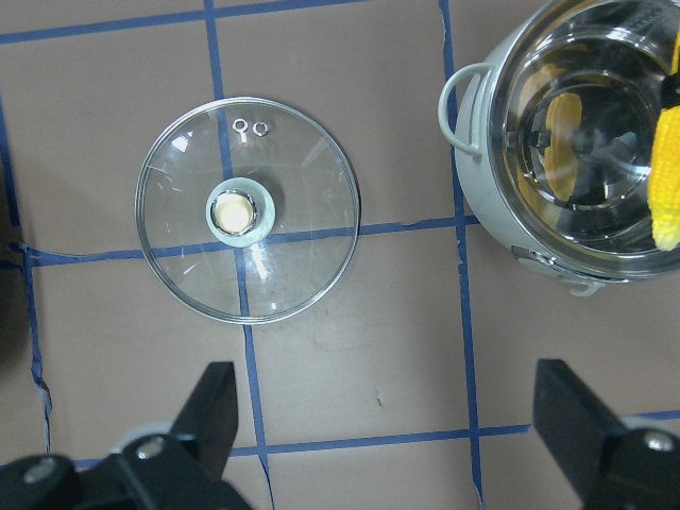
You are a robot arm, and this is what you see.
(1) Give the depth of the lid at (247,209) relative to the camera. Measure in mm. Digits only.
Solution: 462
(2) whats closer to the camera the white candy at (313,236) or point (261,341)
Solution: Not in frame.
